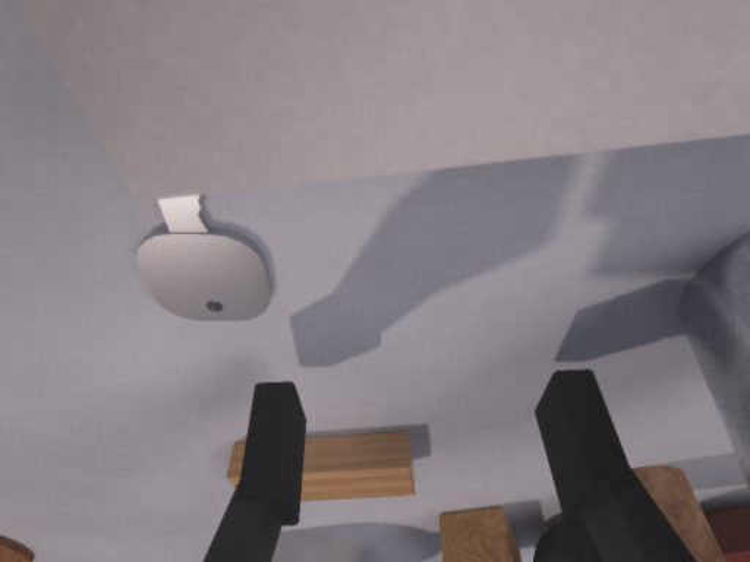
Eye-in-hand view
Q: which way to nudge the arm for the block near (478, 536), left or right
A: right
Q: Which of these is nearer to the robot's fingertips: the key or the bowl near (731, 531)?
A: the key
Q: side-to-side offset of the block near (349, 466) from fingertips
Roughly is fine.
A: left: 21 millimeters
